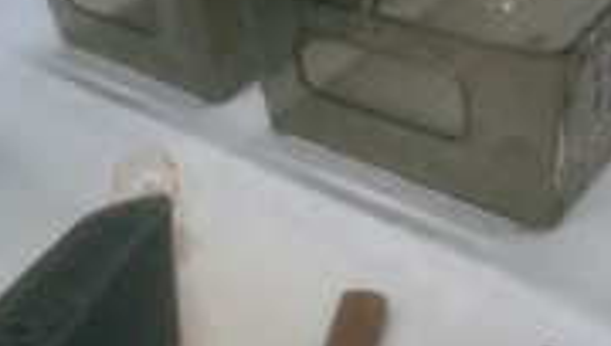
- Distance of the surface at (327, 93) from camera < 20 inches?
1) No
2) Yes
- 2)
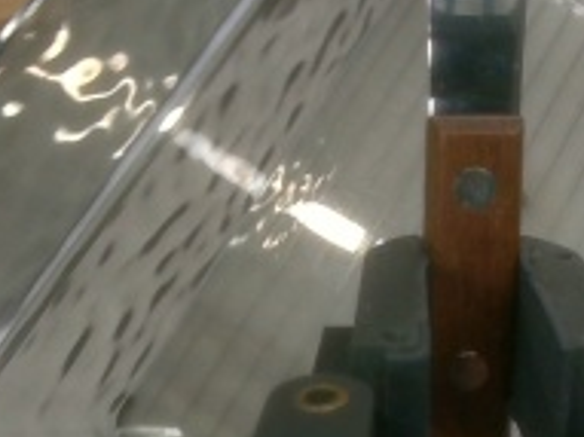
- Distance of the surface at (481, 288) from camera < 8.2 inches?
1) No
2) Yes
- 2)
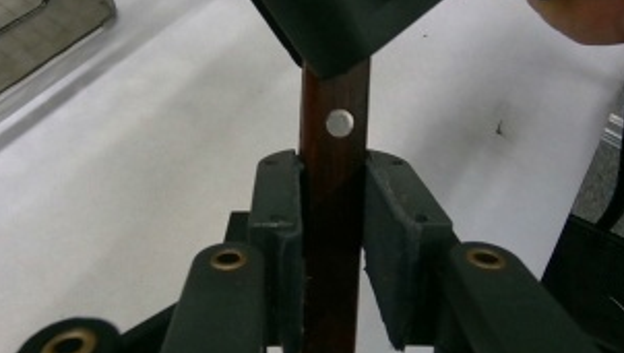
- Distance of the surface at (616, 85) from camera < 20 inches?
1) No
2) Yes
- 2)
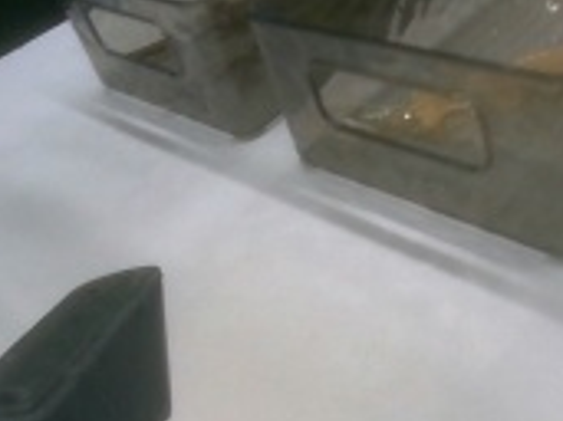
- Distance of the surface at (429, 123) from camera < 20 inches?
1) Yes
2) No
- 1)
